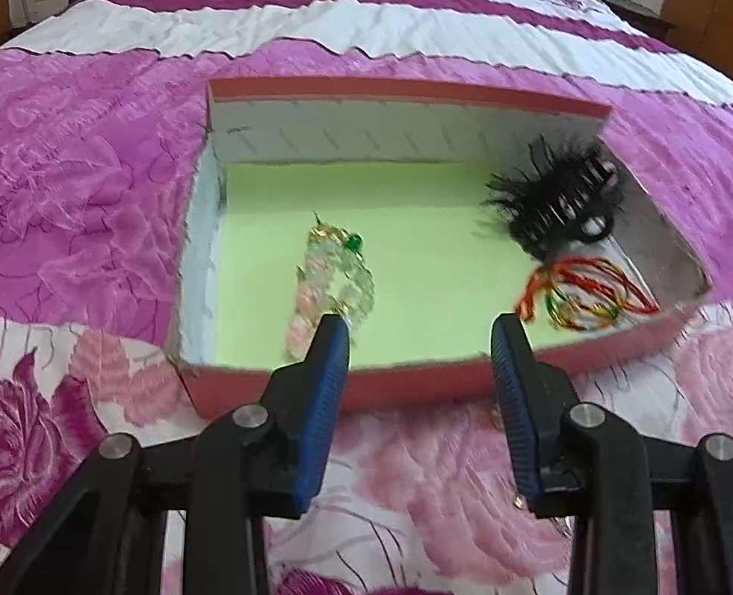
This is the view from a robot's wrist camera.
Operator: Determine whether the crystal hair ornament located at (333,279) is positioned at a distance of less than 10cm from the camera. Format: JSON
Robot: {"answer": false}
Operator: Determine whether point (350,266) is positioned at a distance of less than 50cm from the camera. Format: JSON
Robot: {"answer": true}
Operator: Determine whether point (130,198) is positioned at a distance of less than 60cm from the camera. Format: JSON
Robot: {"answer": true}
Operator: Determine whether point (482,312) is positioned at a distance of less than 10cm from the camera. Format: JSON
Robot: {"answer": false}
Operator: Determine whether the red box located at (423,382) is positioned at a distance of less than 30cm from the camera. Format: JSON
Robot: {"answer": true}
Operator: Determine whether the floral bedspread located at (48,158) is positioned at a distance of less than 18cm from the camera. Format: JSON
Robot: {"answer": false}
